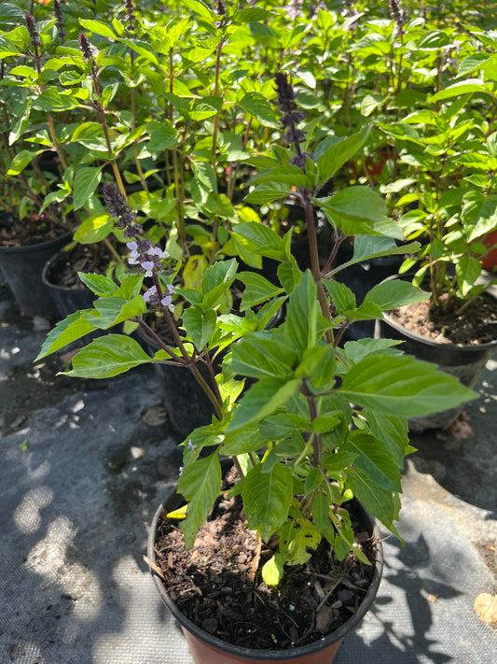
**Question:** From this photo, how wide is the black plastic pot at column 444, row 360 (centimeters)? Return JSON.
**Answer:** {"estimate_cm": 14.9}

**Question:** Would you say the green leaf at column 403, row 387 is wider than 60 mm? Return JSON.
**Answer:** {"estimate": false}

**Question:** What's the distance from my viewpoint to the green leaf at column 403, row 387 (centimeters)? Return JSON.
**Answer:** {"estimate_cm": 29.0}

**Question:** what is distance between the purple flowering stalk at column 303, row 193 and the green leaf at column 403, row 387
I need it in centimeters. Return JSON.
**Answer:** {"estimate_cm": 13.2}

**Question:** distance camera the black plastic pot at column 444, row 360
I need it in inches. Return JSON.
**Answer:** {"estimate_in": 28.7}

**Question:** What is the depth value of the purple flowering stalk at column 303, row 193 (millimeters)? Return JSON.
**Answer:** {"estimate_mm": 350}

